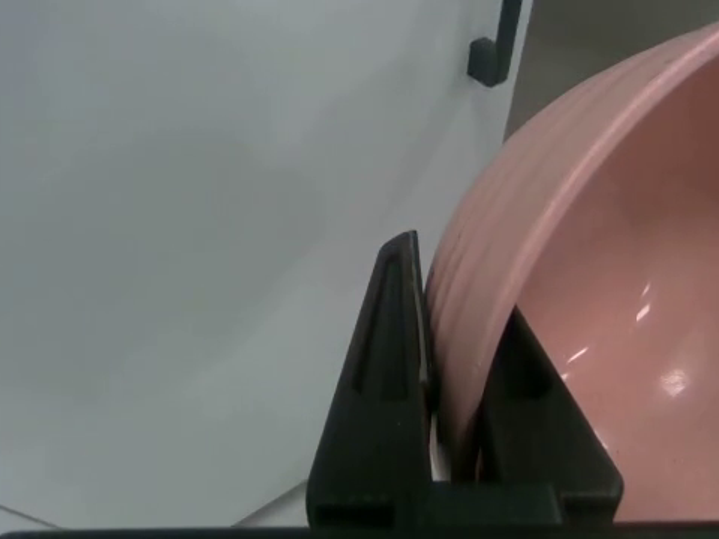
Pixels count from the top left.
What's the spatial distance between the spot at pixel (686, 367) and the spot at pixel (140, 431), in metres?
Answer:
0.352 meters
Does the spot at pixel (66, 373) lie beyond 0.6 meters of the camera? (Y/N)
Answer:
N
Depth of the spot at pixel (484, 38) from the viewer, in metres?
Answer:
The depth is 0.271 meters.
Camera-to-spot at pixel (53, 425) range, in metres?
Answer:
Close to 0.311 meters.
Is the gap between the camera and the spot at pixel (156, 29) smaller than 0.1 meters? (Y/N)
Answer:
N
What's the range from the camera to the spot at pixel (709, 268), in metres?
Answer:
Its depth is about 0.141 meters.
